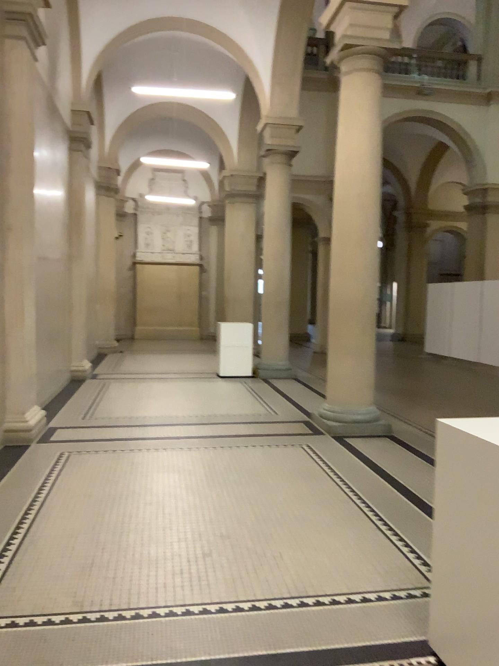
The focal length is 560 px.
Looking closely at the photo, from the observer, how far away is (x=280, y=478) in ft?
14.8

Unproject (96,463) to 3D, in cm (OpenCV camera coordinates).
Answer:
(-133, 114, 479)

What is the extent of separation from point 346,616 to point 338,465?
2.28 meters

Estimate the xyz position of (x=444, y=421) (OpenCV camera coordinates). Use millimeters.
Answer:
(797, 371, 2287)

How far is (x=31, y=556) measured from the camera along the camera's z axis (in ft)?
10.3

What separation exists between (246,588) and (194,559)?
41cm

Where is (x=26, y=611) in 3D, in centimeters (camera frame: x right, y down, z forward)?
(-105, 131, 260)

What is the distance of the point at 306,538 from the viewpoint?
135 inches

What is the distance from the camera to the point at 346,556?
10.5 feet

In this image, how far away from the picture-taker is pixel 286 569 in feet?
9.92

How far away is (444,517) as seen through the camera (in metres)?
2.23

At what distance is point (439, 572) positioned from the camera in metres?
2.25

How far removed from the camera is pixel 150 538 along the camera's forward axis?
11.1 ft

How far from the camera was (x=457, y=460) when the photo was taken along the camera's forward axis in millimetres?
2123
